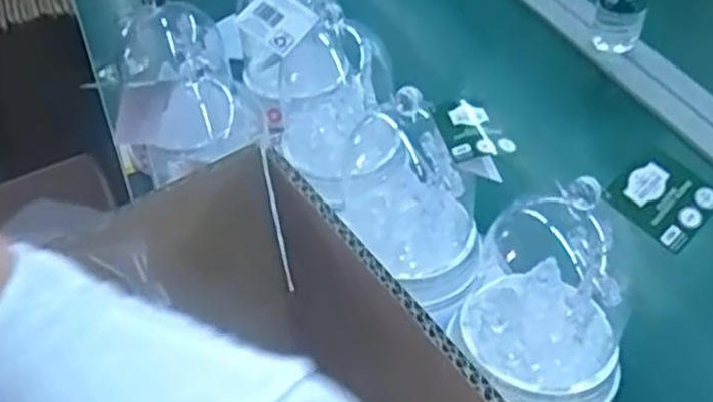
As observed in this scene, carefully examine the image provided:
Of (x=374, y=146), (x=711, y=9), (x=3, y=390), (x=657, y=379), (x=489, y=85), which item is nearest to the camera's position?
(x=3, y=390)

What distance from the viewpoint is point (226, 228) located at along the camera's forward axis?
14.59 inches

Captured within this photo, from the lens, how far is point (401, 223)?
2.567 ft

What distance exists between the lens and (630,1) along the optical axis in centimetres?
103.5

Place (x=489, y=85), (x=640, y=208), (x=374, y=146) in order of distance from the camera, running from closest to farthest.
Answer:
(x=640, y=208) < (x=374, y=146) < (x=489, y=85)

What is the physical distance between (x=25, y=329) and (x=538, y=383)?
1.666 feet

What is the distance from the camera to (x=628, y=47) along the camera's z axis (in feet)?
3.580

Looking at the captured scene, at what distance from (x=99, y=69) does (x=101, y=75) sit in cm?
1.0

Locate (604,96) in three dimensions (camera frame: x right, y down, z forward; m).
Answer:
(0.361, -0.152, 1.128)

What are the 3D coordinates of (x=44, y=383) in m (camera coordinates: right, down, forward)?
(-0.089, 0.052, 0.212)

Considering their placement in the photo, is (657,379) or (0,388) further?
(657,379)

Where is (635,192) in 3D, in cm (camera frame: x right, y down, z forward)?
(21.3, -0.6, 58.9)

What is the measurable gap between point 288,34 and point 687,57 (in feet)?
2.325

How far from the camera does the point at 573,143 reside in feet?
3.808

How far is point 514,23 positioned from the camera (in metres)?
1.295

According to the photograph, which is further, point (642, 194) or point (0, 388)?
point (642, 194)

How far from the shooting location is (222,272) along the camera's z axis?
0.392m

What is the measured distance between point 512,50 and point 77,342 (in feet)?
3.742

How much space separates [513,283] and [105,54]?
661 mm

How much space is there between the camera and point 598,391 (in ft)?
2.149

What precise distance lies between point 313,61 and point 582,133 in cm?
46.6

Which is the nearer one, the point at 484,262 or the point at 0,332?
the point at 0,332

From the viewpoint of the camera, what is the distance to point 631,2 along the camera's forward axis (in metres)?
1.038
